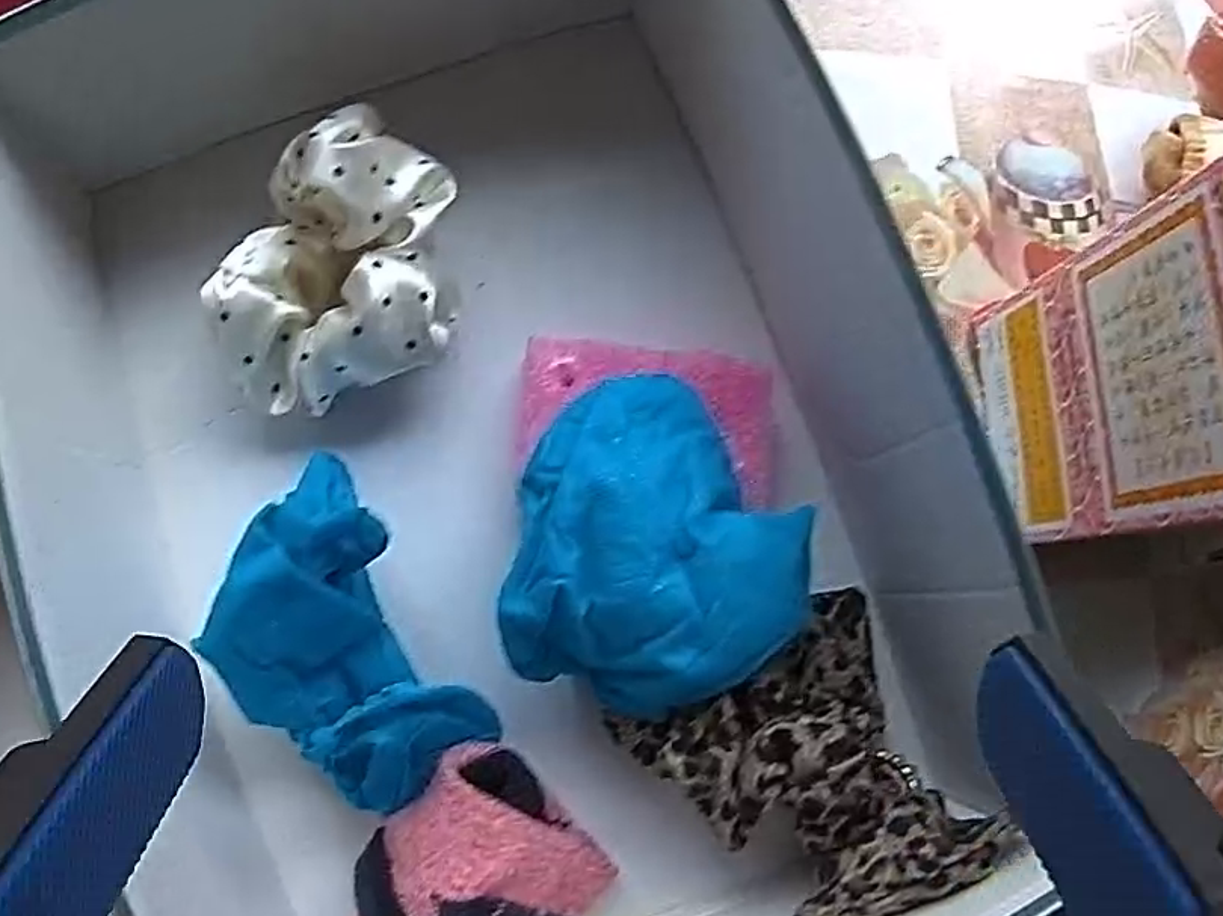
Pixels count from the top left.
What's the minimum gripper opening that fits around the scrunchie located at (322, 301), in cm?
6.9 cm

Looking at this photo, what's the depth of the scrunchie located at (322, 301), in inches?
9.9 in

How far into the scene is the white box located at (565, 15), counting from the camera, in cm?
29.2 cm

